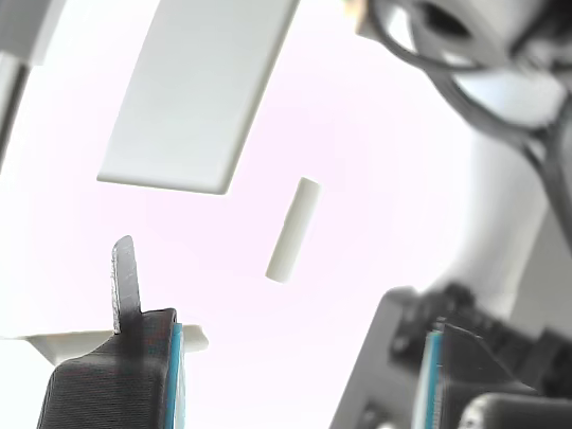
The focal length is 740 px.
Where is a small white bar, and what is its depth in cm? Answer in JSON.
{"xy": [293, 230], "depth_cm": 36.8}
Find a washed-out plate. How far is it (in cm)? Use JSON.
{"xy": [202, 69], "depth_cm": 28.8}
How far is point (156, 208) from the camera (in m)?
0.299
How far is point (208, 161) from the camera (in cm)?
31.3
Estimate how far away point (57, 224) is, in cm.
25.6
